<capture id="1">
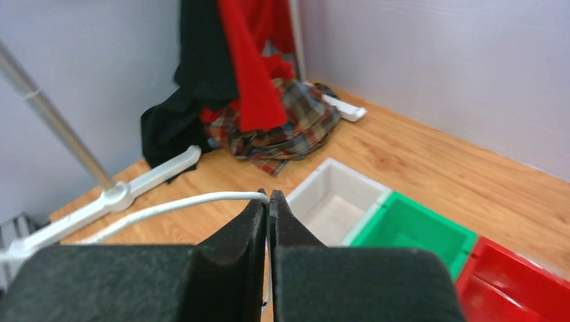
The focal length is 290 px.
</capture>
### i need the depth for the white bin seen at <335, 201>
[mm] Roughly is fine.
526

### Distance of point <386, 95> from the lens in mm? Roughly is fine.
674

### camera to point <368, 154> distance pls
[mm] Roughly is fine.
601

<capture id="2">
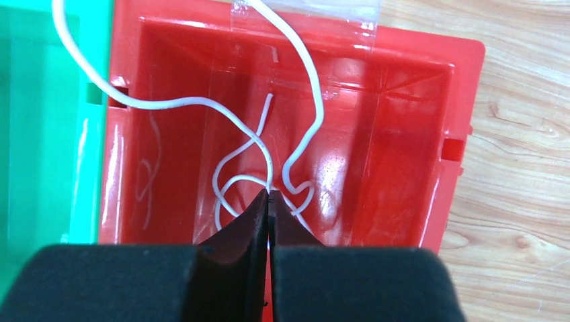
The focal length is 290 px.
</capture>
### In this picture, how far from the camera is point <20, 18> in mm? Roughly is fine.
113

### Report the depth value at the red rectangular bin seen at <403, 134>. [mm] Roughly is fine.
123

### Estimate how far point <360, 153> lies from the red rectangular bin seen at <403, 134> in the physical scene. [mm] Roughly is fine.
47

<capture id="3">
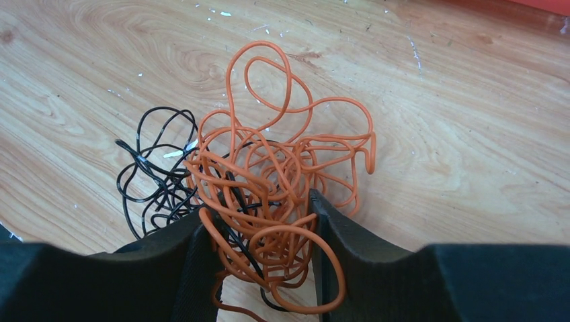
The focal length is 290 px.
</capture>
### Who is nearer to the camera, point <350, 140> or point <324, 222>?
point <324, 222>

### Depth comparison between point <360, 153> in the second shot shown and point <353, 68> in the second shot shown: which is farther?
point <360, 153> in the second shot shown

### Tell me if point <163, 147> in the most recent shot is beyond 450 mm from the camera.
no

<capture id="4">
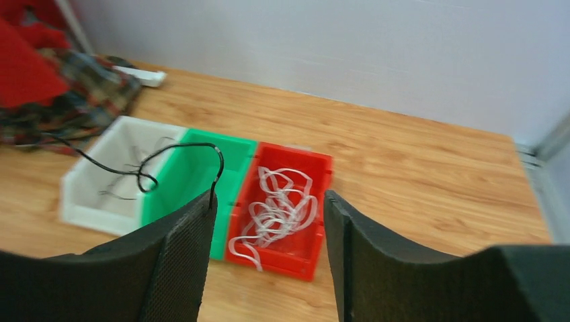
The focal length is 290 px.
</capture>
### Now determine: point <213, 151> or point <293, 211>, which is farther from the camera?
point <213, 151>

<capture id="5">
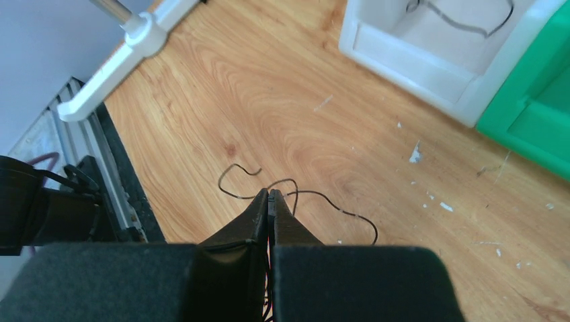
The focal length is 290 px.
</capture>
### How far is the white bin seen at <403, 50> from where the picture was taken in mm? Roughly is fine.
199

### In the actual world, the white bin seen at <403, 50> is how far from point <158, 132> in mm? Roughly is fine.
294

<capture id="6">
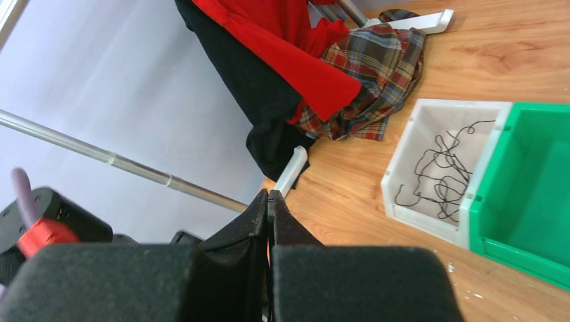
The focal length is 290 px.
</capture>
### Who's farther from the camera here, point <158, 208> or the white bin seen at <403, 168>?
point <158, 208>

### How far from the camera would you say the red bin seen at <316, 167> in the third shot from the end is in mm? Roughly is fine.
458

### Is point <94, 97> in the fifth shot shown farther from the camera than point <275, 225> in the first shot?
yes

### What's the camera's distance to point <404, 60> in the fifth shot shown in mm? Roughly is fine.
200

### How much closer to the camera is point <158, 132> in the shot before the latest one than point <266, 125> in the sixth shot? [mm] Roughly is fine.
208

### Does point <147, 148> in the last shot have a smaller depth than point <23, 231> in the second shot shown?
no

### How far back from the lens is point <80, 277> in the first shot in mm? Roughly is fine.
31

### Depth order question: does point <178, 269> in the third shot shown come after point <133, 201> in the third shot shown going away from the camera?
no

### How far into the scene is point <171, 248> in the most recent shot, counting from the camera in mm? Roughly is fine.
34

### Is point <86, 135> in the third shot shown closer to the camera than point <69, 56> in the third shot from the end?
yes

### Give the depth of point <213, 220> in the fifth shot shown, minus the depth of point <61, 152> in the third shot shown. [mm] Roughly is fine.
74

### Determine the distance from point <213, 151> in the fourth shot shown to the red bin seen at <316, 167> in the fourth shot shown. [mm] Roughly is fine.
175

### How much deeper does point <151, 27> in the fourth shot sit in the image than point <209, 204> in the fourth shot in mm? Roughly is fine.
538

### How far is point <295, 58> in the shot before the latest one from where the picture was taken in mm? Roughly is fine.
299

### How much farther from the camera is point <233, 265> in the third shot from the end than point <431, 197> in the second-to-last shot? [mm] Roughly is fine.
204

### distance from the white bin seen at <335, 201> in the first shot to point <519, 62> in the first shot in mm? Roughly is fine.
369

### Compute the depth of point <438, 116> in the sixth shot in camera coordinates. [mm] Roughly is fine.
427

